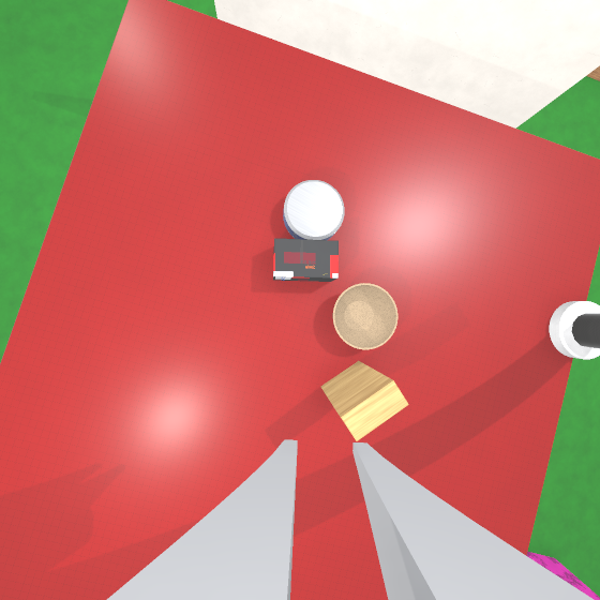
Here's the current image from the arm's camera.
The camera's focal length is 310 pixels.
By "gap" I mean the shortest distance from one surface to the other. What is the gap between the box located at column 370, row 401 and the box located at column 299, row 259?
12.4 centimeters
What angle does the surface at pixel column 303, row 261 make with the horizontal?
0°
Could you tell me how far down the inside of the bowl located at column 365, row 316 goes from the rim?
3.2 centimeters
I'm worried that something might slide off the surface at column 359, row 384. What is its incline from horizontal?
90°
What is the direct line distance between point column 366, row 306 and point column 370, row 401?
16.6 centimeters
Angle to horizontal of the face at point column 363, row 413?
0°
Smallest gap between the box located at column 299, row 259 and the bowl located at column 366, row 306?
2.0 centimeters
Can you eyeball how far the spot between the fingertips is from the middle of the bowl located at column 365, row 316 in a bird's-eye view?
11.7 centimeters
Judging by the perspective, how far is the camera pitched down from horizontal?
84°
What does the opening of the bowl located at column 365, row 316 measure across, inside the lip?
8.6 centimeters
